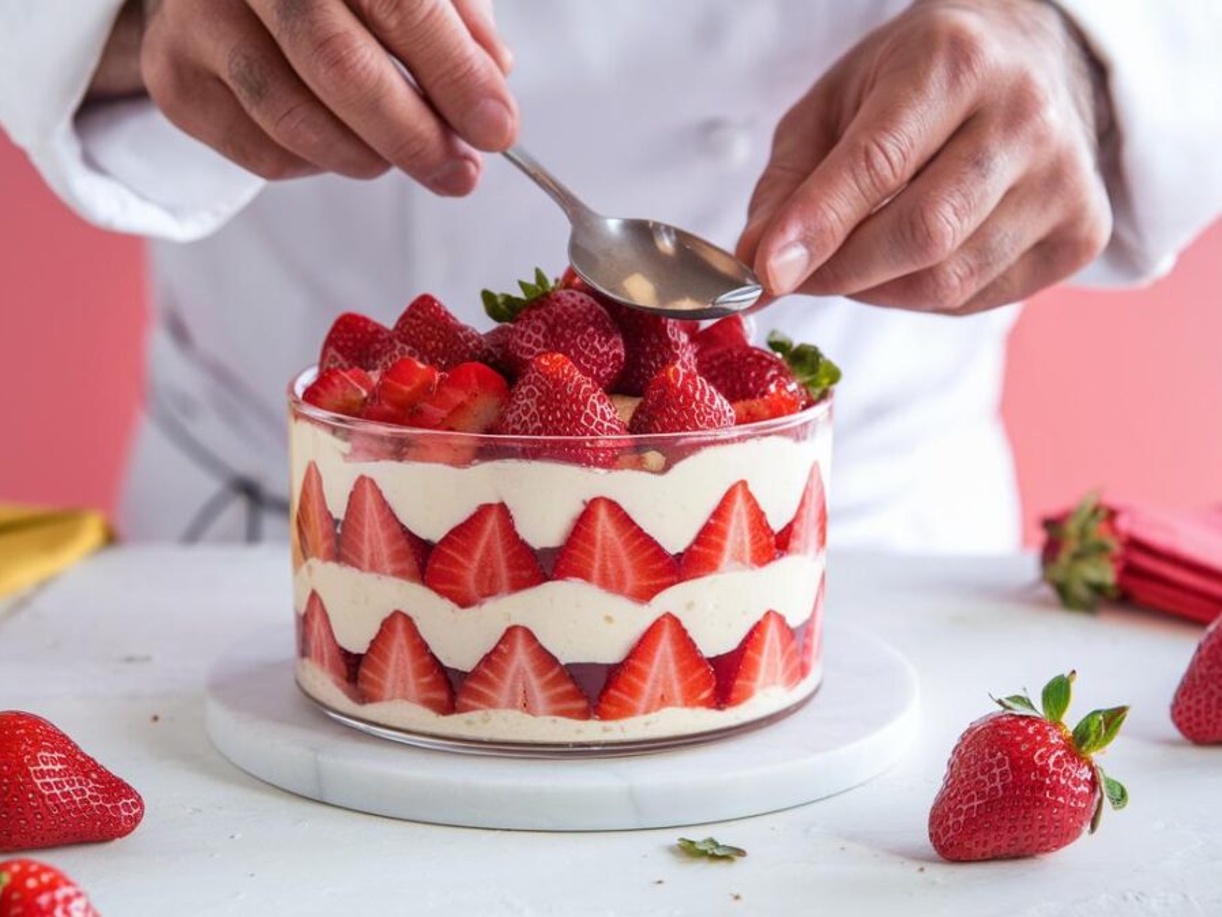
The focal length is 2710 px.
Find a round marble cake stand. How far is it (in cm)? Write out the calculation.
Pixel: (568, 790)
Edges: (225, 755), (912, 741)
Apparent size = sqrt((912 - 225)^2 + (755 - 741)^2) = 687 px
True size ≈ 19.7 cm
Distance = focal length * true size / apparent size = 2710 * 19.7 / 687 = 77.7 cm
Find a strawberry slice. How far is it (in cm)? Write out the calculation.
Pixel: (522, 680)
Edges: (472, 671), (590, 702)
Apparent size = sqrt((590 - 472)^2 + (702 - 671)^2) = 122 px
True size ≈ 3.5 cm
Distance = focal length * true size / apparent size = 2710 * 3.5 / 122 = 77.7 cm
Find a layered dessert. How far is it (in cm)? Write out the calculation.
Pixel: (560, 523)
Edges: (296, 523), (824, 523)
Apparent size = 824 - 296 = 528 px
True size ≈ 15.1 cm
Distance = focal length * true size / apparent size = 2710 * 15.1 / 528 = 77.5 cm
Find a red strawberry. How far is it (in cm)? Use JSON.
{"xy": [15, 784], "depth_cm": 72.3}
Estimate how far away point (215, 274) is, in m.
1.124
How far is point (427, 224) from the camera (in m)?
1.059
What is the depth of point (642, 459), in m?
0.755
